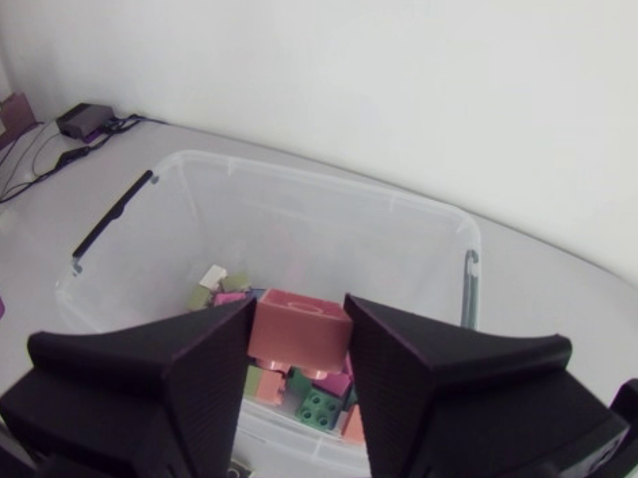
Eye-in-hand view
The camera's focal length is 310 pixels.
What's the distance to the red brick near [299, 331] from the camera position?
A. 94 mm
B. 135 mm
A. 94 mm
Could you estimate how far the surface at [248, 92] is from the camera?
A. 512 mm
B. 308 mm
A. 512 mm
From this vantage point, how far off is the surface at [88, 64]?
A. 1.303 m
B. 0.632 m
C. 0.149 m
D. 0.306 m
B. 0.632 m
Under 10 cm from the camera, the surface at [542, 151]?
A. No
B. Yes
A. No
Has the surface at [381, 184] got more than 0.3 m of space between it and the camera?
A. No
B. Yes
B. Yes
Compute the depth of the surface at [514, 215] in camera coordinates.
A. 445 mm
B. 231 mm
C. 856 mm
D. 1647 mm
A. 445 mm
